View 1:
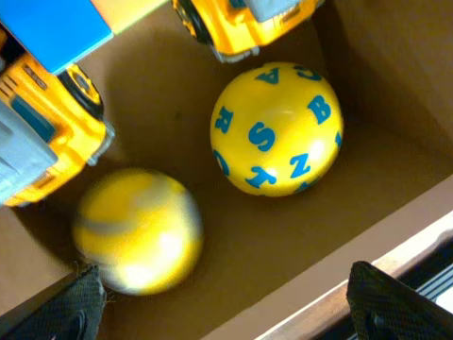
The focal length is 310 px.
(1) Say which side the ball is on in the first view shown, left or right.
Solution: left
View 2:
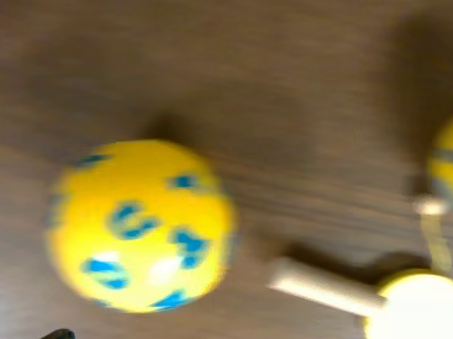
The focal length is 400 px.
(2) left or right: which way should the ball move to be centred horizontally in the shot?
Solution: right
